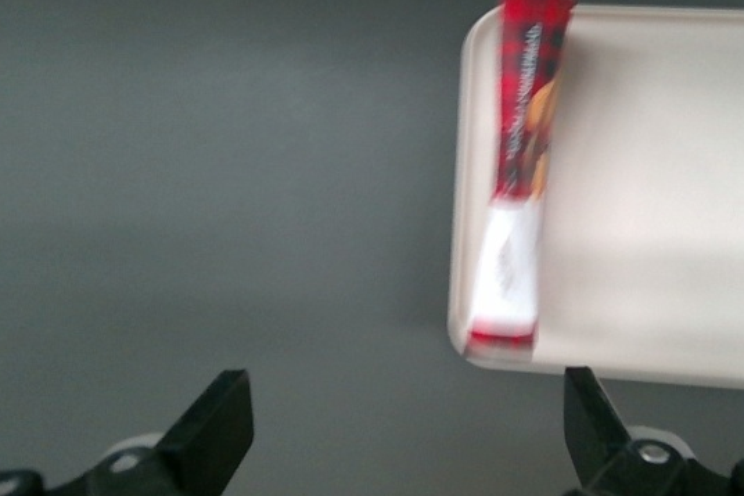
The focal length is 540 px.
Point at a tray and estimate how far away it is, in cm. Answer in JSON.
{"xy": [711, 236], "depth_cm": 39.5}
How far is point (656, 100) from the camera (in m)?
0.39
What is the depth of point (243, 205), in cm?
43.1
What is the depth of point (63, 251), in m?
0.45
